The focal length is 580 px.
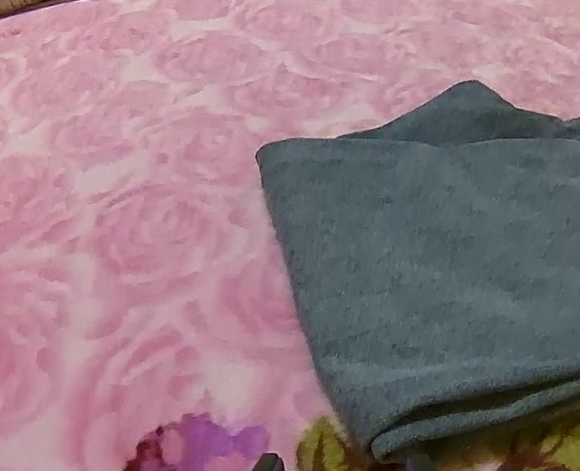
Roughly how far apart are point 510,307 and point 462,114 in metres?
0.166

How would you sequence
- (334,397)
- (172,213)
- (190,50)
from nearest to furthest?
(334,397), (172,213), (190,50)

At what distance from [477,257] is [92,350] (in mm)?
193

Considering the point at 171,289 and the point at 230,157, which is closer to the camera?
the point at 171,289

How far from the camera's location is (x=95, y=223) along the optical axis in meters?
0.332

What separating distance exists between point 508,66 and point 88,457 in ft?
1.623

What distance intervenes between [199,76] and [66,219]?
0.216 meters

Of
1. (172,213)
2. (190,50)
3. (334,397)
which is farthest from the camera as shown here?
(190,50)

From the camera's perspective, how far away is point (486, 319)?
254 mm

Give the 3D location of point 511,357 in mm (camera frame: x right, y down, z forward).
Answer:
(95, 51, 233)

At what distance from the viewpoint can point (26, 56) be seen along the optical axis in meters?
0.586

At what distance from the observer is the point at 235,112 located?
454mm

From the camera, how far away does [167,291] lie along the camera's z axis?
284mm

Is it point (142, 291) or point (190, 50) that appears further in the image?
point (190, 50)

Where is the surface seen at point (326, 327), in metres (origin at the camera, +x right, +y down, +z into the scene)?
(0.016, 0.040, 0.256)

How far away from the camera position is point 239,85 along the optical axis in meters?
0.490

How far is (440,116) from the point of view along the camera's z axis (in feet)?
1.236

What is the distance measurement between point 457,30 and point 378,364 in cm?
47.1

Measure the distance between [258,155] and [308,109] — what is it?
0.365 feet

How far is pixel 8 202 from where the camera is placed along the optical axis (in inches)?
14.88

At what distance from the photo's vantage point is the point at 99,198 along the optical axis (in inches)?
14.40

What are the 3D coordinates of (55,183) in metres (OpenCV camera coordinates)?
(-0.166, -0.041, 0.391)

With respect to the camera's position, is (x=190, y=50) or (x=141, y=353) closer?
(x=141, y=353)
